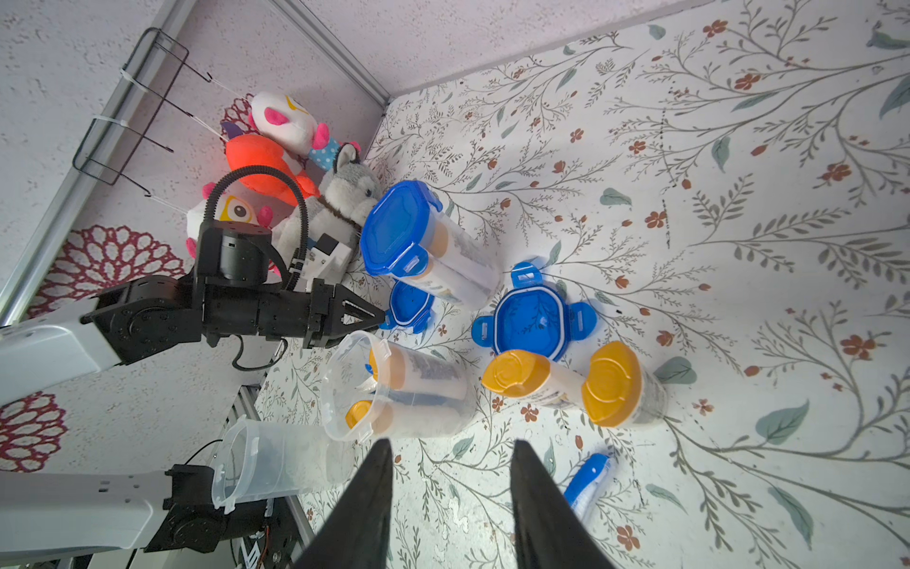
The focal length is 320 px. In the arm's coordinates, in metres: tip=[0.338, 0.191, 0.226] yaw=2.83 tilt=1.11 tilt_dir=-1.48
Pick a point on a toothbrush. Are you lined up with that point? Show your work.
Toothbrush: at (586, 487)
Where the gripper would land if lowered vertically: (628, 467)
Error right in the image ≈ -0.029 m
Error up in the image ≈ -0.014 m
Image right, in the arm's axes = (cos(yaw), sin(yaw)) = (cos(2.83), sin(2.83)) = (-0.952, 0.307)
Image up, in the arm's axes = (-sin(yaw), cos(yaw)) = (-0.307, -0.952)
Move = error right × image right + error up × image up = -0.029 × (-0.952, 0.307) + (-0.014) × (-0.307, -0.952) = (0.032, 0.004) m
Goal = tip + move = (0.338, 0.191) + (0.032, 0.004) = (0.370, 0.195) m
Length of the move = √(0.032² + 0.004²) = 0.032 m
Lined up (within 0.02 m)? 0.032 ≥ 0.02, so no
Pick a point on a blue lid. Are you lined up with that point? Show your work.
Blue lid: at (396, 255)
Where the gripper would land if lowered vertically: (628, 467)
Error right in the image ≈ -0.112 m
Error up in the image ≈ 0.142 m
Image right, in the arm's axes = (cos(yaw), sin(yaw)) = (cos(2.83), sin(2.83)) = (-0.952, 0.307)
Image up, in the arm's axes = (-sin(yaw), cos(yaw)) = (-0.307, -0.952)
Move = error right × image right + error up × image up = -0.112 × (-0.952, 0.307) + 0.142 × (-0.307, -0.952) = (0.063, -0.170) m
Goal = tip + move = (0.338, 0.191) + (0.063, -0.170) = (0.401, 0.021) m
Length of the move = √(0.063² + (-0.170)²) = 0.181 m
Lined up (within 0.02 m)? 0.181 ≥ 0.02, so no
